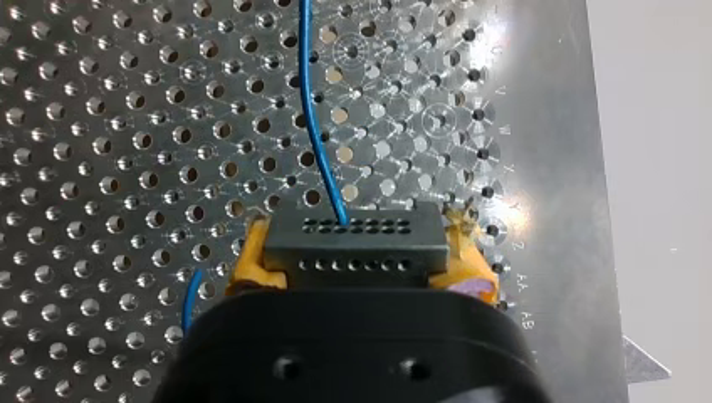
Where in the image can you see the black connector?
(353,237)

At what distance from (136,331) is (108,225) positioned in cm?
6.0

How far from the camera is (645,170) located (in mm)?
289

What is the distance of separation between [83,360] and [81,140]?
11.9 cm

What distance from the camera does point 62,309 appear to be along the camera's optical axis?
274mm

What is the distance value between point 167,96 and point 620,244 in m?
0.26

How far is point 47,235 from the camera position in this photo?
0.26 m

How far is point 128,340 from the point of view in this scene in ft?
0.91

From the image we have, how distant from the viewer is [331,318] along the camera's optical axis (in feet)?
0.28

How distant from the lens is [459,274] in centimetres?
11.9

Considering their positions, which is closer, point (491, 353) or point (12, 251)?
point (491, 353)

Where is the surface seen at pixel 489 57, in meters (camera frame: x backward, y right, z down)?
(-0.272, 0.071, -0.085)

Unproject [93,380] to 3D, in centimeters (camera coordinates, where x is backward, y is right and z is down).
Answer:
(-27.9, -14.5, 9.1)

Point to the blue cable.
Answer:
(311, 118)

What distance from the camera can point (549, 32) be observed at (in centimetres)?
27.5

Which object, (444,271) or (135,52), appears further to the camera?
(135,52)

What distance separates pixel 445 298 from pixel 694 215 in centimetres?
27.0

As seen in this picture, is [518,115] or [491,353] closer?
[491,353]

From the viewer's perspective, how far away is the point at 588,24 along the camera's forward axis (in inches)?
10.98
